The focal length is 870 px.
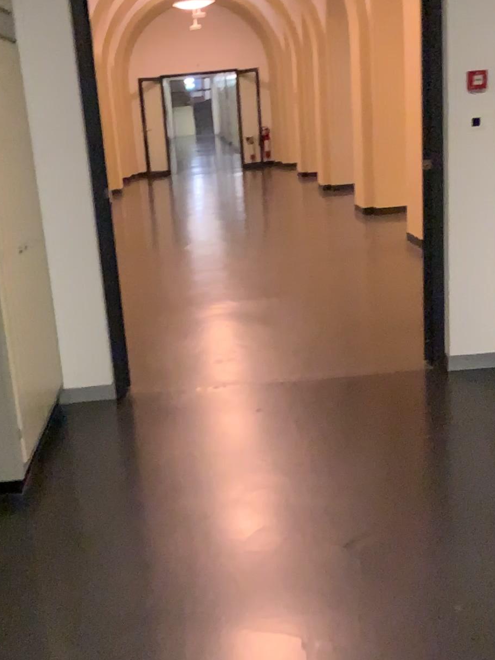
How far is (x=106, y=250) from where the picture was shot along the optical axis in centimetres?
456

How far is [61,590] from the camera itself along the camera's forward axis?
2.79 metres

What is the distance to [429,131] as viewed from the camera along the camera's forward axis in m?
4.50

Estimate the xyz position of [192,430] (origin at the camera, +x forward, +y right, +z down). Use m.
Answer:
(4.09, -0.26, 0.47)

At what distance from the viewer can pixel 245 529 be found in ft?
10.3

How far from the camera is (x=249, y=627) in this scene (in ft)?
8.36

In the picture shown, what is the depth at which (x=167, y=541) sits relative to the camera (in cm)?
308

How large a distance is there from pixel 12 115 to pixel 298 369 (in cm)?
202

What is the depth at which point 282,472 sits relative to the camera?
3.60 meters

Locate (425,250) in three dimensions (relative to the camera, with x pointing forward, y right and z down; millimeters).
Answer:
(4673, 941, -419)

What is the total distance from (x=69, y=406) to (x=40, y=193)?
1.12 meters

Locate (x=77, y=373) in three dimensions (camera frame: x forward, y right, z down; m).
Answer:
(4.58, -0.90, 0.23)

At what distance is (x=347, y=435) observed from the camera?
395cm

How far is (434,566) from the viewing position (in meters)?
2.81
